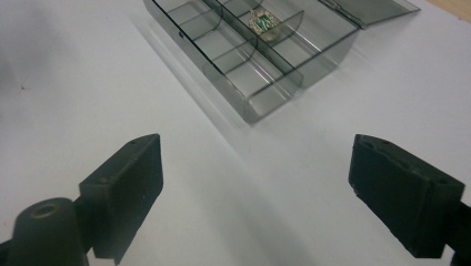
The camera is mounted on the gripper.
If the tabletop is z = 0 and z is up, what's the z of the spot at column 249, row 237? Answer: About 0mm.
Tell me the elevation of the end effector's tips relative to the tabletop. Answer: About 80mm.
